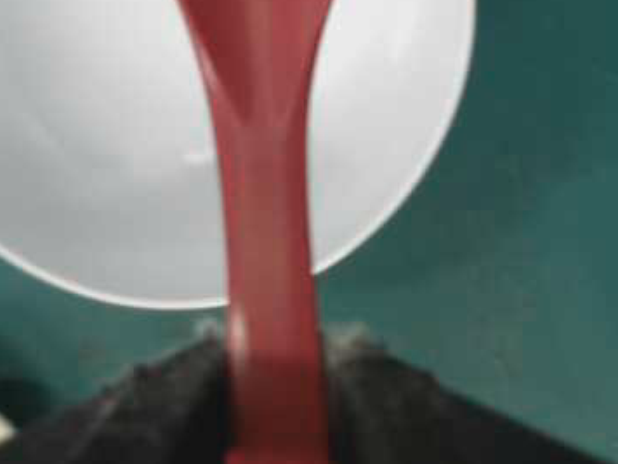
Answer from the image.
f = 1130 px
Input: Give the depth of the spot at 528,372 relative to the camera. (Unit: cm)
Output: Its depth is about 35.7 centimetres.
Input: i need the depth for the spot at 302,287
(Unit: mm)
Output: Maybe 157 millimetres.
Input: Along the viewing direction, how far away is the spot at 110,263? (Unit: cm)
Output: Estimated at 31.4 centimetres.
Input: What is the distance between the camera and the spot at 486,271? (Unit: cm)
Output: The spot at 486,271 sits about 35.5 centimetres away.
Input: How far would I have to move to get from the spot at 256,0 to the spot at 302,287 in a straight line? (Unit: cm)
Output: Approximately 4.2 centimetres.
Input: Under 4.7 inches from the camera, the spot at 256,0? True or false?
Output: false
